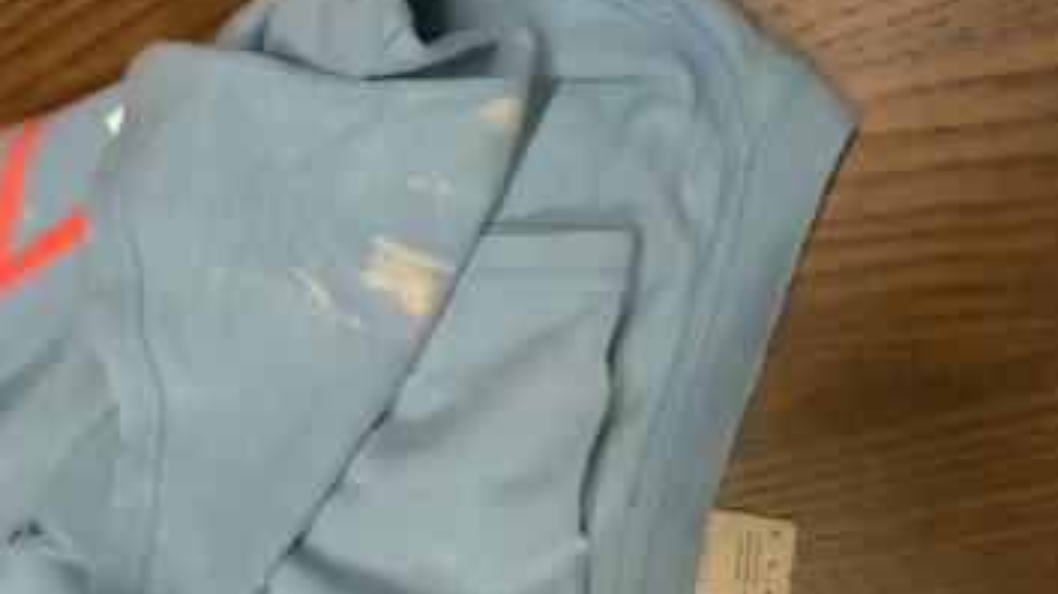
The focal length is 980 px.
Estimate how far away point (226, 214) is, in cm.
24.9
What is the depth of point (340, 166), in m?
0.24
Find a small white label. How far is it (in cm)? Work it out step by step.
Pixel: (747, 547)
Opposite edges: (703, 554), (789, 568)
Apparent size = sqrt((789 - 703)^2 + (568 - 554)^2) = 87 px
Real size ≈ 2.3 cm
Distance = focal length * real size / apparent size = 980 * 2.3 / 87 = 25.9 cm
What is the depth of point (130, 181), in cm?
25.3
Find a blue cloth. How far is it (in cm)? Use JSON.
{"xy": [196, 418], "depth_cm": 28.0}
